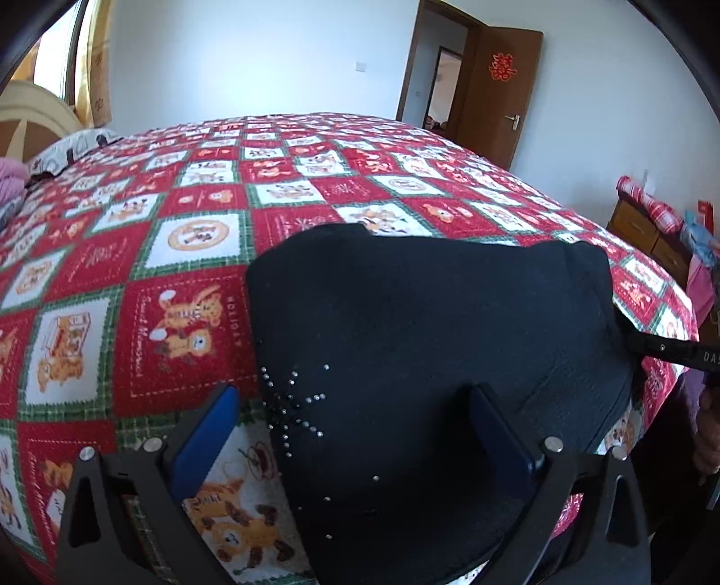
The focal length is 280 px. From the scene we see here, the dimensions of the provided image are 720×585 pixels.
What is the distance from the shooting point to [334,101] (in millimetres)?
1869

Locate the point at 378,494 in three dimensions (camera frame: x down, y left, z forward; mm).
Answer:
(69, -10, 84)

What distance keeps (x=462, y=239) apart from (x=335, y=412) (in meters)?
0.21

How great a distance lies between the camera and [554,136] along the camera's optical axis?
1504 millimetres

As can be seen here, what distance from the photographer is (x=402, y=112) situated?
225.0 cm

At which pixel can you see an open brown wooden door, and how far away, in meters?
(503, 94), 1.709 meters

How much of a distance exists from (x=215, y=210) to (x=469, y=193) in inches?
14.06

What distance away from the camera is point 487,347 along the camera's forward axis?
0.13 metres

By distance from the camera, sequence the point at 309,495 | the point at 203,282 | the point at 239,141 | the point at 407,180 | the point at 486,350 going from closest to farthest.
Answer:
the point at 309,495
the point at 486,350
the point at 203,282
the point at 407,180
the point at 239,141

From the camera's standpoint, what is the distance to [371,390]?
10.8 cm

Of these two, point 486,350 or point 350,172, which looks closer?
point 486,350

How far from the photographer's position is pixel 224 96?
149.4cm

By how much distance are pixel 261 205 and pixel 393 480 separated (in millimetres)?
260

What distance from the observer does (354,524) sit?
0.08m

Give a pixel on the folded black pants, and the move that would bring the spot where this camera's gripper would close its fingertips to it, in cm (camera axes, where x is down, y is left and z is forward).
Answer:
(431, 351), offset (-1.4, -3.7, -1.0)

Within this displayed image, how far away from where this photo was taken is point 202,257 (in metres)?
0.17

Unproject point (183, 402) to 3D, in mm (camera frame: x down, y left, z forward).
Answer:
(44, 76, 103)

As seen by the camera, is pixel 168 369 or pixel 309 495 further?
pixel 168 369

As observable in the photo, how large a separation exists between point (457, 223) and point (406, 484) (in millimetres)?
260
